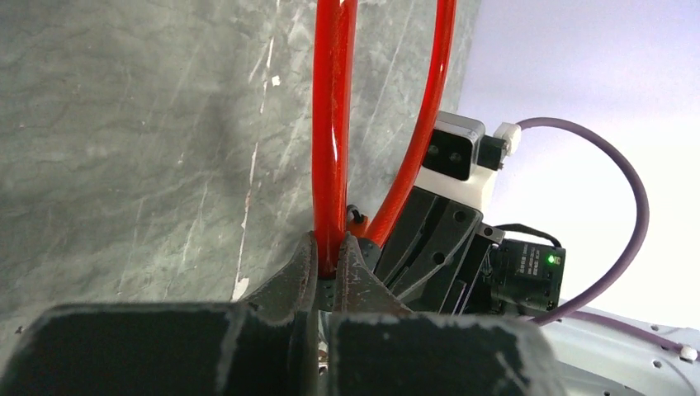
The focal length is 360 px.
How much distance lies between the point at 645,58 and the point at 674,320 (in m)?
0.48

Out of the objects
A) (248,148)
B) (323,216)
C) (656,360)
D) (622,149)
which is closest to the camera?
(323,216)

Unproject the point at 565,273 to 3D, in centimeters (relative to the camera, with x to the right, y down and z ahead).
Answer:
(43.1, 14.6, 70.5)

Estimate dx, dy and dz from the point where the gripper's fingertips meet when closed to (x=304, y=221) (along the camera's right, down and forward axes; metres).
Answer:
(-0.028, -0.001, 0.120)

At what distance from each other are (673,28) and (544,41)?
200 millimetres

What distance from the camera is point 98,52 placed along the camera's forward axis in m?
0.12

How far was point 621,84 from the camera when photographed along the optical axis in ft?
2.14

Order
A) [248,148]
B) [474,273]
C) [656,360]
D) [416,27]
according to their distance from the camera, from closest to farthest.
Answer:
1. [248,148]
2. [474,273]
3. [656,360]
4. [416,27]

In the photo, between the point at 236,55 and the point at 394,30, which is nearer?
the point at 236,55

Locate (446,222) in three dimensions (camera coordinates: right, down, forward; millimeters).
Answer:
(66, 15, 241)

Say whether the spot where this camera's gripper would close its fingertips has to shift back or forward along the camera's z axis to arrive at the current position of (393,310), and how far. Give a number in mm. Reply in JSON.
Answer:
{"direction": "back", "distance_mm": 76}

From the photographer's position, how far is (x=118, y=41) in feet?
0.41

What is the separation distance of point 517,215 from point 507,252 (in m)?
0.48

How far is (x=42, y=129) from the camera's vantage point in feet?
0.36

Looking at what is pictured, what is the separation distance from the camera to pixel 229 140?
183mm

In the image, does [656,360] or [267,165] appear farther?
[656,360]

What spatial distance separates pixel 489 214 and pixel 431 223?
1.867 feet

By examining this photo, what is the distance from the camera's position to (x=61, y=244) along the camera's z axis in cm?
12.3

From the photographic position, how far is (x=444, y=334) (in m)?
0.03

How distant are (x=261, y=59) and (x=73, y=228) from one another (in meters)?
0.12

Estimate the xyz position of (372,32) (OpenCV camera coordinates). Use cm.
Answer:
(2.0, -14.2, 30.1)

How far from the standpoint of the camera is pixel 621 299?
26.28 inches

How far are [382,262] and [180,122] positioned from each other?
14.5 cm

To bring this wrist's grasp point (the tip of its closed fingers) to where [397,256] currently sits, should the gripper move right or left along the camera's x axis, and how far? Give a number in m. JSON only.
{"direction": "right", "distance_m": 0.038}

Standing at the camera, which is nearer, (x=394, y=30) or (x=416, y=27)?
(x=394, y=30)

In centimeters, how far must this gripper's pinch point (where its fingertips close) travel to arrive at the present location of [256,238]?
8.8

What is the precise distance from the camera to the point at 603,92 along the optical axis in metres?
0.67
